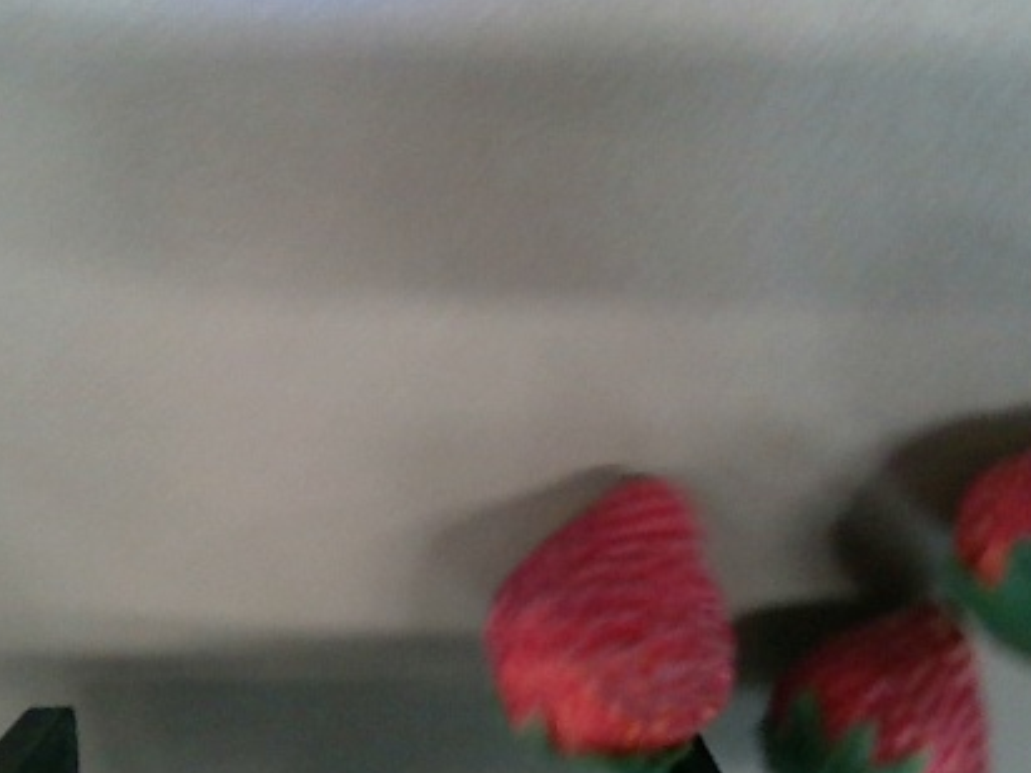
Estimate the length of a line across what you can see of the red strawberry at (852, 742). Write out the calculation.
Actual span ~ 3.1 cm
Opposite edges: (767, 758), (985, 719)
Span in pixels = sqrt((985 - 767)**2 + (758 - 719)**2) = 221 px
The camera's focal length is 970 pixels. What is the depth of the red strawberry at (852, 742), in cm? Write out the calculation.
Distance from the camera = focal length * actual span / span in pixels = 970 * 3.1 / 221 = 13.6 cm
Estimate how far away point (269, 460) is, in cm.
13.9
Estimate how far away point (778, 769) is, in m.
0.147
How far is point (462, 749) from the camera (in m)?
0.158
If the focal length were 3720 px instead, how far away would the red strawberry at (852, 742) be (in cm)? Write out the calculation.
Distance from the camera = focal length * actual span / span in pixels = 3720 * 3.1 / 221 = 52.2 cm
